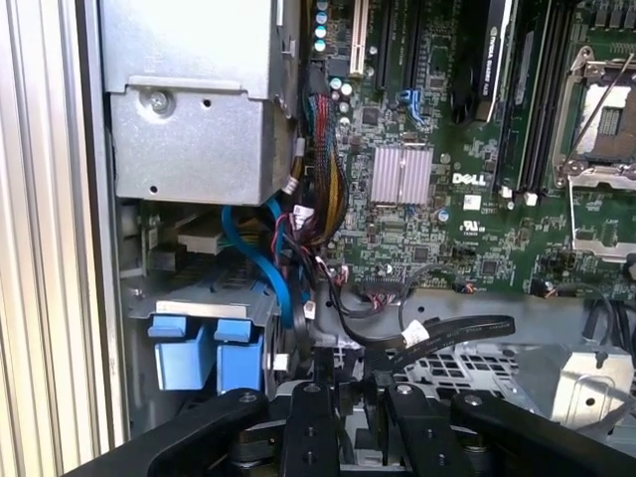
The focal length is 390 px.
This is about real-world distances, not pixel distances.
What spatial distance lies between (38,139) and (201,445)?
33.4 cm

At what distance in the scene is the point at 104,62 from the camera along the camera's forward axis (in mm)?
152

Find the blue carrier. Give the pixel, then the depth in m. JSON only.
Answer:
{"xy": [203, 347], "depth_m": 0.200}

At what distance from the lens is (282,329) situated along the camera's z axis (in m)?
0.27

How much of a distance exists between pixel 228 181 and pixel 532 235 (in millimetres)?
260

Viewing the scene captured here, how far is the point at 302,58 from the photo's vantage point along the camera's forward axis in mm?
263

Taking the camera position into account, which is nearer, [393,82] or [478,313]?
[393,82]

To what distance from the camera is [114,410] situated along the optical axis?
0.614 feet

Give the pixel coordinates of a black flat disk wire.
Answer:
(448,329)

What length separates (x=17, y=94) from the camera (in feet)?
1.03

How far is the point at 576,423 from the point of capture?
0.26 meters

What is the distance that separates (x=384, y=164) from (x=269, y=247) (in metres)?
0.11

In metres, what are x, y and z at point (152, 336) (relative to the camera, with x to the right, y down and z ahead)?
(-0.081, 0.046, 0.191)

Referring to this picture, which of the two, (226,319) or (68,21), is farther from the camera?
(68,21)

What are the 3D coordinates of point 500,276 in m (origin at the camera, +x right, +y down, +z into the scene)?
(0.151, 0.028, 0.325)

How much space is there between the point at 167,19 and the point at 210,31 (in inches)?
0.66

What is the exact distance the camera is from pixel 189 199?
6.56 inches

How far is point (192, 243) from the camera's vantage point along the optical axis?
23.3 centimetres

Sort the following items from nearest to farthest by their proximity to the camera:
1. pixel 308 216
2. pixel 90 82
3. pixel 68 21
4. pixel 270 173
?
pixel 90 82 → pixel 270 173 → pixel 308 216 → pixel 68 21
